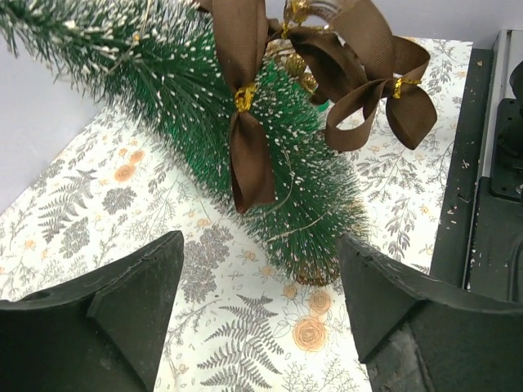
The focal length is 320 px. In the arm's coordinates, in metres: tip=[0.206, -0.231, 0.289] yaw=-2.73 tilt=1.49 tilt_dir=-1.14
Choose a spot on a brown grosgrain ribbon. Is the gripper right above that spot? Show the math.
Brown grosgrain ribbon: at (239, 20)
Where the gripper would land: (302, 351)
Gap right in the picture ≈ 0.004 m
Gap up in the picture ≈ 0.064 m
Picture right, in the arm's axes = (cos(yaw), sin(yaw)) = (cos(-2.73), sin(-2.73)) = (-0.916, -0.400)
Picture up, in the arm's axes = (-sin(yaw), cos(yaw)) = (0.400, -0.916)
Move = gap right * picture right + gap up * picture up = 0.004 * (-0.916, -0.400) + 0.064 * (0.400, -0.916) = (0.022, -0.060) m
New position = tip + move = (0.206, -0.231) + (0.022, -0.060) = (0.228, -0.291) m
Length of the move = sqrt(0.022^2 + (-0.060)^2) = 0.064 m
Lined up (within 0.02 m)? 0.064 >= 0.02, so no
